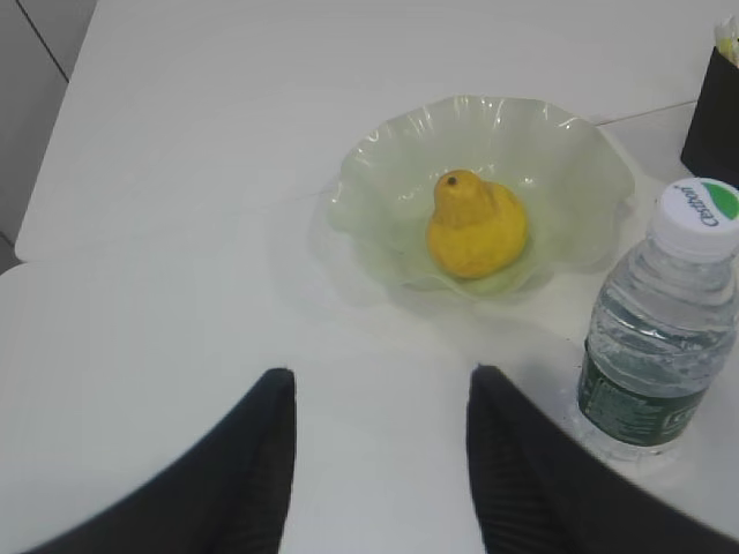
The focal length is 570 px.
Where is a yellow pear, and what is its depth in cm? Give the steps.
Location: (476, 224)
Edge pixels: (468, 279), (487, 182)
Span in pixels = sqrt((487 - 468)^2 + (279 - 182)^2) = 99 px
Physical span ≈ 7.1 cm
Distance from the camera = focal length * physical span / span in pixels = 570 * 7.1 / 99 = 40.9 cm
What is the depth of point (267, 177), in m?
0.555
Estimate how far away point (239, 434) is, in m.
0.089
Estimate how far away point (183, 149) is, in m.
0.608
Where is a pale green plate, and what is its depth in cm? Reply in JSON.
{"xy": [381, 186], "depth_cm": 48.2}
